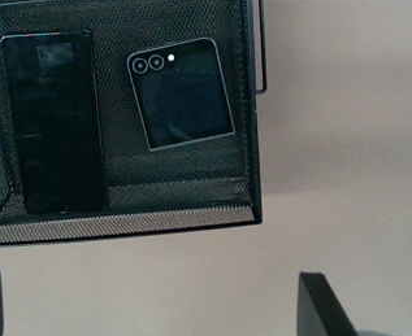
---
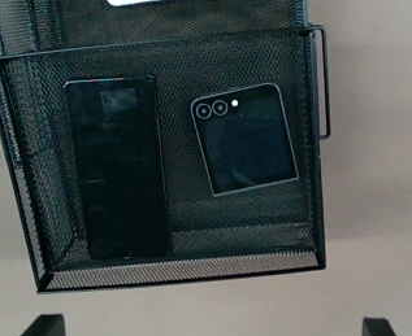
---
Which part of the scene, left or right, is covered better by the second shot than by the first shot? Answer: Left
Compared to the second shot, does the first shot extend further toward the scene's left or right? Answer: Right
